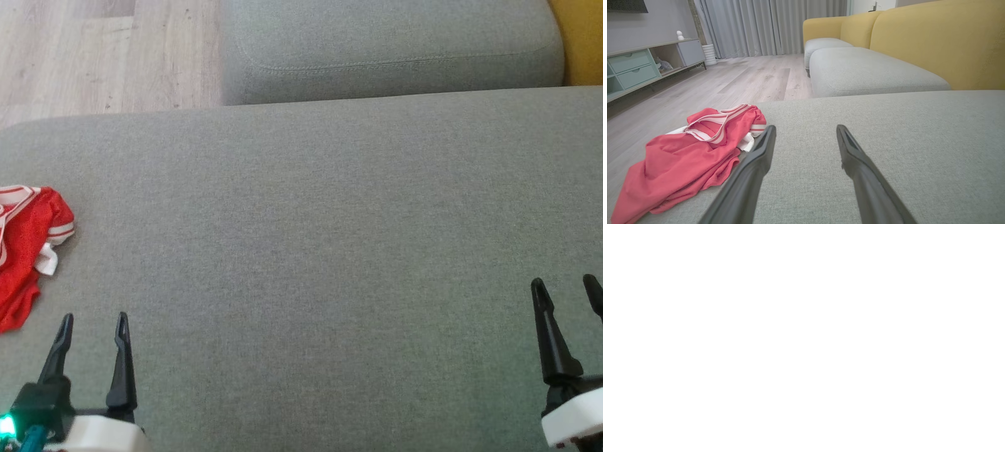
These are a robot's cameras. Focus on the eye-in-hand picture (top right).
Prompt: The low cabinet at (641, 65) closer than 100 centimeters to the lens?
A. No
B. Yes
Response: A. No

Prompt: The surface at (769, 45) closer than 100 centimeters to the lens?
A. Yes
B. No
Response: B. No

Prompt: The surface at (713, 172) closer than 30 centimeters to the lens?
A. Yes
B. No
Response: A. Yes

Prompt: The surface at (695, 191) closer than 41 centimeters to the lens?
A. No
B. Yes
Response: B. Yes

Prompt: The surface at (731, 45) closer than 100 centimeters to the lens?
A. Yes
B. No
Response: B. No

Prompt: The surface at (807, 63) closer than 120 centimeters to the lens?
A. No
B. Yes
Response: A. No

